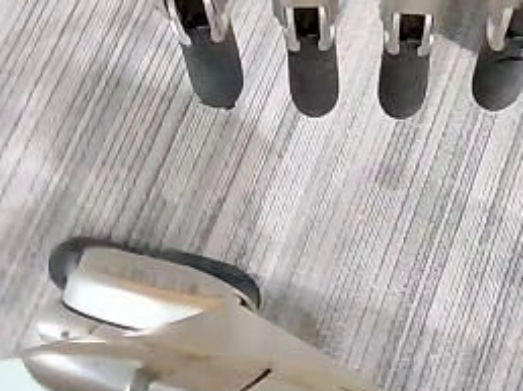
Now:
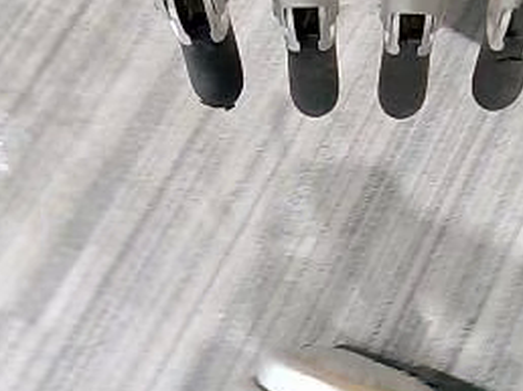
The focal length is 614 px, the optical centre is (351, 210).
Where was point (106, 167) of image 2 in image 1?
out of view
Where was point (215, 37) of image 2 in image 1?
on the gripper
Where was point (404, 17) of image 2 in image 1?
on the gripper
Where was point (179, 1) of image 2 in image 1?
on the gripper
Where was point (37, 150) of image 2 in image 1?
out of view
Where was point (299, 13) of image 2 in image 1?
on the gripper
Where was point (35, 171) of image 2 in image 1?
out of view
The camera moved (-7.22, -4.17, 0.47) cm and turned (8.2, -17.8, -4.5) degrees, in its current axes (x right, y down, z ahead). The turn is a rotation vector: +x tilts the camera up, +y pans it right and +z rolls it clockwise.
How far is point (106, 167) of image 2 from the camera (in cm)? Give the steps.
In image 1: out of view, so can't triangulate
Depth ≈ 62.3 cm
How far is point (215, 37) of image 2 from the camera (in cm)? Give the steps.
In image 1: it moves with the camera, so can't triangulate
Depth ≈ 14.8 cm
